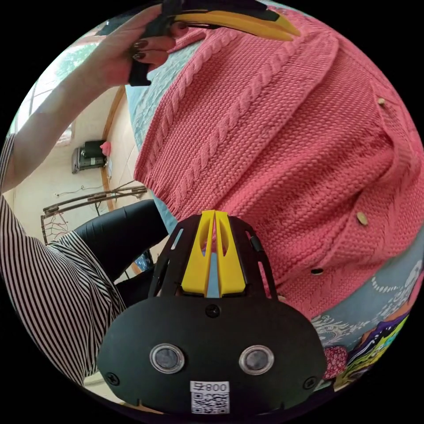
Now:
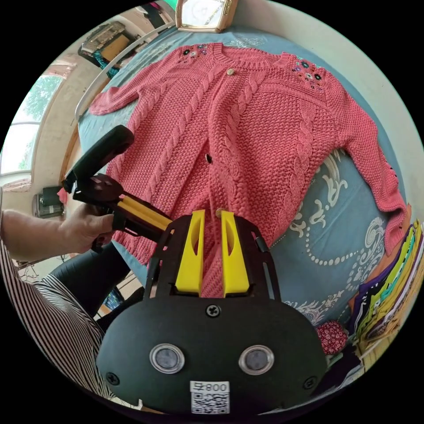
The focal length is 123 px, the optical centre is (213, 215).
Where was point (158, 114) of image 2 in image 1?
[237, 50]
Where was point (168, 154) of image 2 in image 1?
[256, 93]
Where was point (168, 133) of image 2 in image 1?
[254, 70]
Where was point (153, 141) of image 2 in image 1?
[230, 76]
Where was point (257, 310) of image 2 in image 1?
on the gripper
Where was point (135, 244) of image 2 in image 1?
[181, 205]
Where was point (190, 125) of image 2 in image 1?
[289, 69]
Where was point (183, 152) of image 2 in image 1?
[281, 95]
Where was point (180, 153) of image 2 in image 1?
[276, 95]
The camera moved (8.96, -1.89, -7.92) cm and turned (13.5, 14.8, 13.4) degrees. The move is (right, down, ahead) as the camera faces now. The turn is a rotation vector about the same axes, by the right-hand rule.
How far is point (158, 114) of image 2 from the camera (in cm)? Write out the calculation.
Same point in image 1: (237, 50)
Lens distortion: too large to triangulate
Depth by eye ≈ 25.4 cm
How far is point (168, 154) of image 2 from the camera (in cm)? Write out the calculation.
Same point in image 1: (256, 93)
Lens distortion: too large to triangulate
Depth by eye ≈ 25.9 cm
